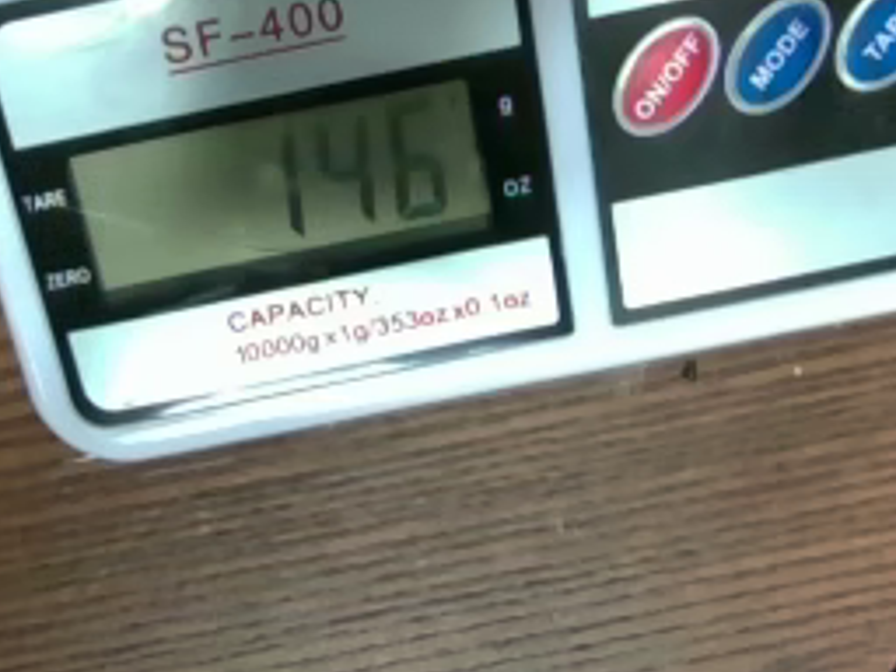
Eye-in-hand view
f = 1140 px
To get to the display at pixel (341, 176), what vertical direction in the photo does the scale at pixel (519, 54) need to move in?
down
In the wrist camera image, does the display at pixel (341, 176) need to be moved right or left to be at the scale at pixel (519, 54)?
right
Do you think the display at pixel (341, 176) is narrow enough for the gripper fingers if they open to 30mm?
yep
